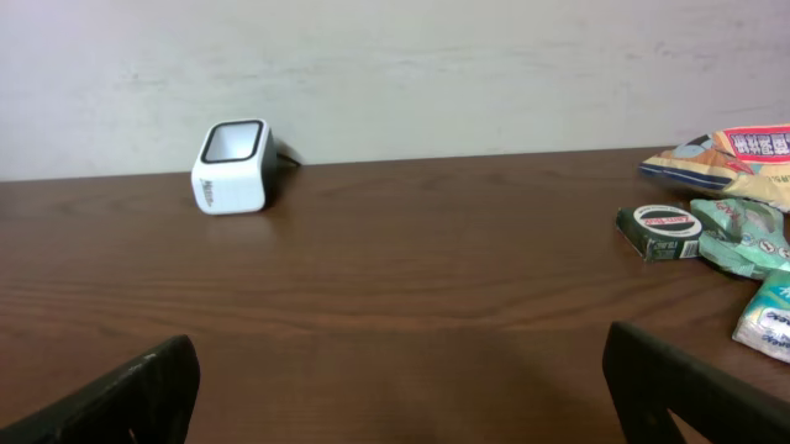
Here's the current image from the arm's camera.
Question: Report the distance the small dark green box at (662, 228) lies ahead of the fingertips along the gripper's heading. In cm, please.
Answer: 26.7 cm

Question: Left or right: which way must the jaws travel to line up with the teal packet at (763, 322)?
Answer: Right

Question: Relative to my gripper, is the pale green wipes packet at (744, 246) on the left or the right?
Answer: Right

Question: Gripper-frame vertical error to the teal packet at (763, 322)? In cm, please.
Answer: Down by 10.9 cm

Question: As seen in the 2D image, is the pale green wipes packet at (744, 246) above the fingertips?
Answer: Yes

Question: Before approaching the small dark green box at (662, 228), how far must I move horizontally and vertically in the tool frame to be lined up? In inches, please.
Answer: Right by 10.0 in, down by 3.6 in

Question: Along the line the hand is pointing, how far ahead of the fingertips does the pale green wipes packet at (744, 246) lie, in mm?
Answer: 228 mm

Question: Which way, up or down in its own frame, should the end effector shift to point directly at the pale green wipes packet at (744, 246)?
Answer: Down

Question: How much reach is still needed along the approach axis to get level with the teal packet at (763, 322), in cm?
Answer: 15.3 cm

